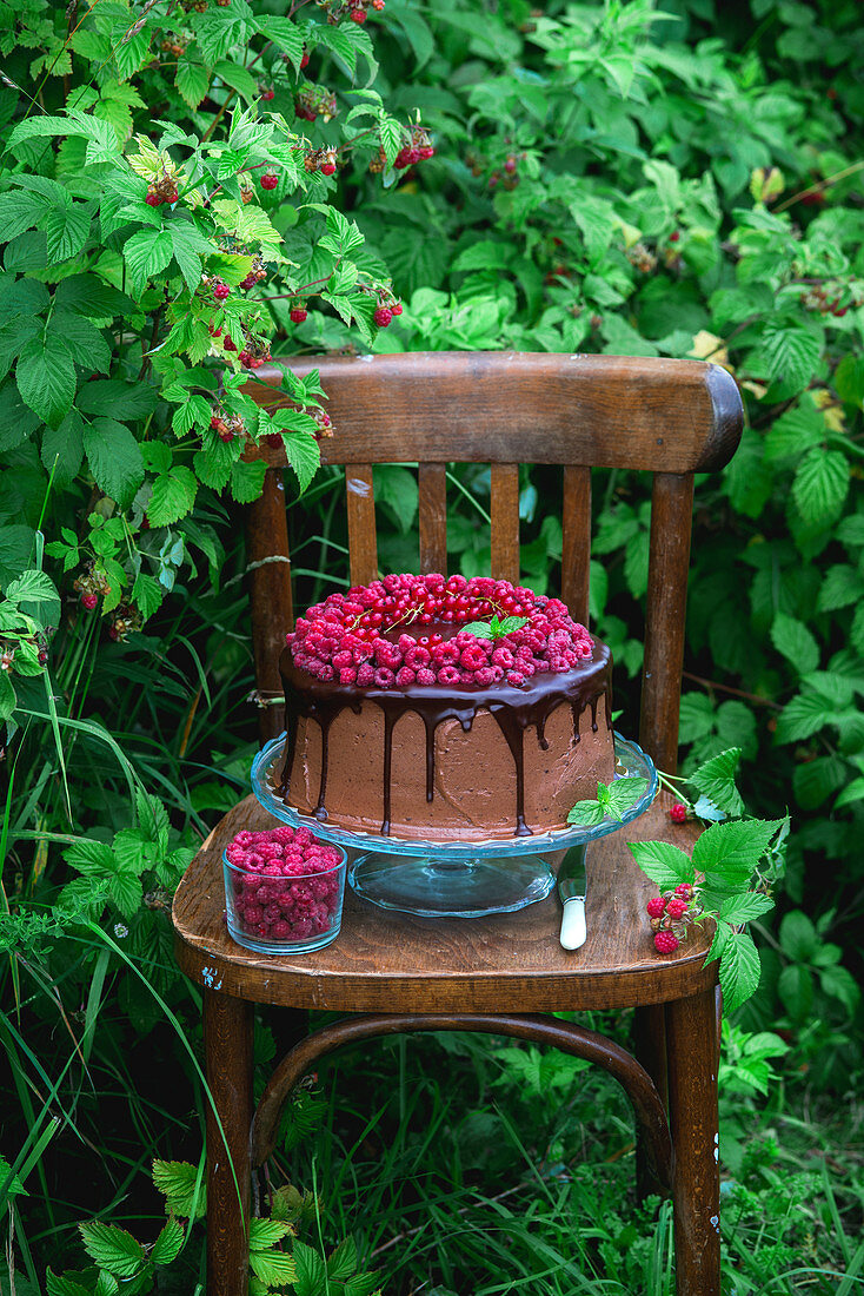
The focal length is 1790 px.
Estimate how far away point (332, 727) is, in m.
1.230
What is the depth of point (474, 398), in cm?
148.2
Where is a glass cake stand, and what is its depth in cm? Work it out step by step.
Location: (450, 863)
Edges: (263, 807), (644, 812)
Size in the image = sqrt((644 - 263)^2 + (812 - 807)^2) = 381 px
Physical size: about 27.3 cm
Depth = focal length * physical size / size in the image = 1790 * 27.3 / 381 = 128.3 cm
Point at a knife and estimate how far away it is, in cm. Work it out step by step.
Location: (572, 898)
Edges: (571, 949), (572, 846)
Size in the image = sqrt((572 - 571)^2 + (949 - 846)^2) = 103 px
Physical size: about 7.1 cm
Depth = focal length * physical size / size in the image = 1790 * 7.1 / 103 = 123.4 cm
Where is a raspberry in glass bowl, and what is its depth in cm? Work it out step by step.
Location: (284, 891)
Edges: (266, 828), (301, 953)
Size in the image = sqrt((301 - 266)^2 + (953 - 828)^2) = 130 px
Physical size: about 8.6 cm
Depth = focal length * physical size / size in the image = 1790 * 8.6 / 130 = 118.4 cm
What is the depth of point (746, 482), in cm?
178.7
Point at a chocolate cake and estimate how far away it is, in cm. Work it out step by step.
Location: (443, 711)
Edges: (287, 705), (609, 713)
Size in the image = sqrt((609 - 287)^2 + (713 - 705)^2) = 322 px
Physical size: about 21.9 cm
Depth = focal length * physical size / size in the image = 1790 * 21.9 / 322 = 121.7 cm
